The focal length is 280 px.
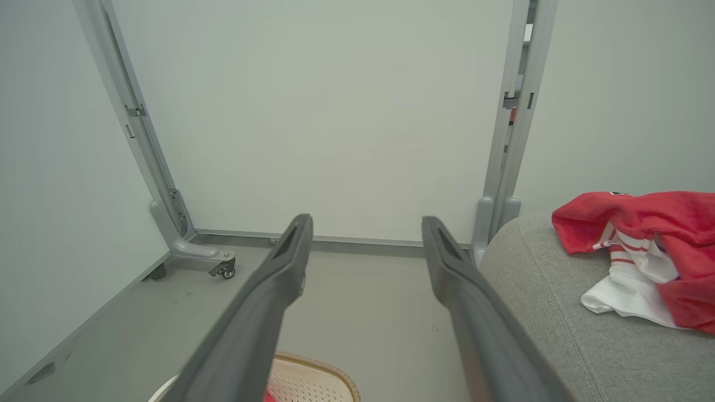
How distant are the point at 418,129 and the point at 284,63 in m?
0.352

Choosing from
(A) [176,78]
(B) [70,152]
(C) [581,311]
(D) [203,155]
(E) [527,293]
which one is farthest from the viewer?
(D) [203,155]

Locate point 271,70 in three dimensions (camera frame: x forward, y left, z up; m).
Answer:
(0.649, 0.204, 0.313)

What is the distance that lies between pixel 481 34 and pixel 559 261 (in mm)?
469

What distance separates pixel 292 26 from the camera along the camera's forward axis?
0.599 m

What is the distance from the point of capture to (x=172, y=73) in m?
0.691

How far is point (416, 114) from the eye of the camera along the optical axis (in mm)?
644

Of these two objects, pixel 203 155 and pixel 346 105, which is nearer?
pixel 346 105

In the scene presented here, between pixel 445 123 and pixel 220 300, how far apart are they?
74.4 cm

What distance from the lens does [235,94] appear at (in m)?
0.690

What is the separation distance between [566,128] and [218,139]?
34.26 inches

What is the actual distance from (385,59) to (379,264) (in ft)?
1.817

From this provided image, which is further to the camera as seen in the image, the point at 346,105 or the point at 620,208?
the point at 346,105

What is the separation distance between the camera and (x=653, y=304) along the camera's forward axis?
0.238 meters

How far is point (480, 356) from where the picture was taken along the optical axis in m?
0.062

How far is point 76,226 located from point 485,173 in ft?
3.100

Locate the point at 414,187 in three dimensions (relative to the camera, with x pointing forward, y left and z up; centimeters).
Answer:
(72.9, -15.5, 3.3)

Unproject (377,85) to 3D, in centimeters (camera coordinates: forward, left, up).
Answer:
(62.8, -4.9, 26.6)

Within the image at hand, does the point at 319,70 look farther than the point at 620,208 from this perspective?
Yes

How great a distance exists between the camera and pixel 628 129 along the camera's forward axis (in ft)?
1.887

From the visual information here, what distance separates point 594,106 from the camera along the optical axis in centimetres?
57.0

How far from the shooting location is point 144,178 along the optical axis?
720 mm

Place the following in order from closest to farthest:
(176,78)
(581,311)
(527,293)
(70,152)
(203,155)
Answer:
(581,311) < (527,293) < (70,152) < (176,78) < (203,155)
